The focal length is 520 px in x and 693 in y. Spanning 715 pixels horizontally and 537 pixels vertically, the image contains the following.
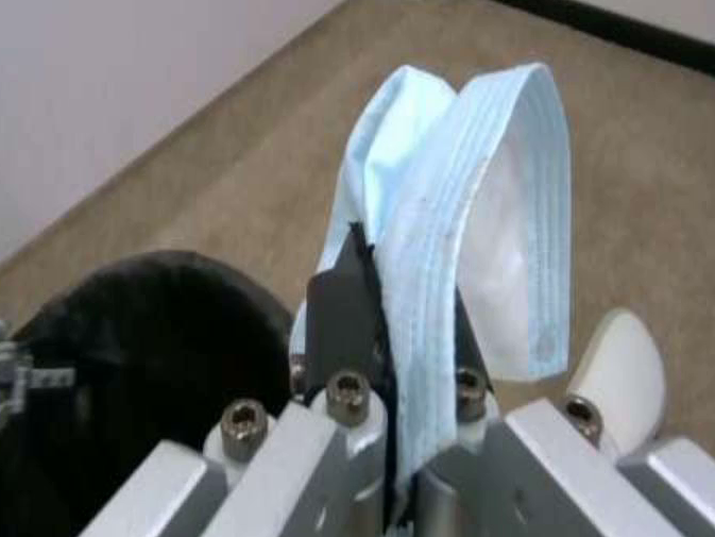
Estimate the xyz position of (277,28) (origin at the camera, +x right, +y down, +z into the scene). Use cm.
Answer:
(-18.1, -40.4, 114.1)

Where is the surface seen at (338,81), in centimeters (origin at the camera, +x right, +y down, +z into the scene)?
(-4.4, -30.7, 112.3)

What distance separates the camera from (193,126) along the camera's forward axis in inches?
40.60

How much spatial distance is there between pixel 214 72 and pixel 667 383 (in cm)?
87.1

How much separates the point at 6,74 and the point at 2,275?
245mm

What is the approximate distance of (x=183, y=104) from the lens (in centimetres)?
98.4

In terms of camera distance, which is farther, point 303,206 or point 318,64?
point 318,64

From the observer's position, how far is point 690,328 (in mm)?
754

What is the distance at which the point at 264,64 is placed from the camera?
116.5 cm

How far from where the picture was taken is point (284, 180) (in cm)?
93.4

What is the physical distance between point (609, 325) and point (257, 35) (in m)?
0.804

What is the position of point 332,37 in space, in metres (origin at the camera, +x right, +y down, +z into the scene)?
(-0.064, -0.417, 1.233)

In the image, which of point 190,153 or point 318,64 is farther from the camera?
point 318,64

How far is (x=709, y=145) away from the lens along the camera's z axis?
3.261ft

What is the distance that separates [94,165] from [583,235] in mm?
827

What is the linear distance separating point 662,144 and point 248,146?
2.570 feet

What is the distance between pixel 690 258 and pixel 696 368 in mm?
173

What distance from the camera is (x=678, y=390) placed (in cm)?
69.6

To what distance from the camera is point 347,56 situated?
118.2cm

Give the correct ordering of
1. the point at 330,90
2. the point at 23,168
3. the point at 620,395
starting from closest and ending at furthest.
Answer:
the point at 620,395 < the point at 23,168 < the point at 330,90

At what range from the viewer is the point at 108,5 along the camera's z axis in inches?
31.54

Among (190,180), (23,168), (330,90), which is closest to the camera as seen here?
(23,168)
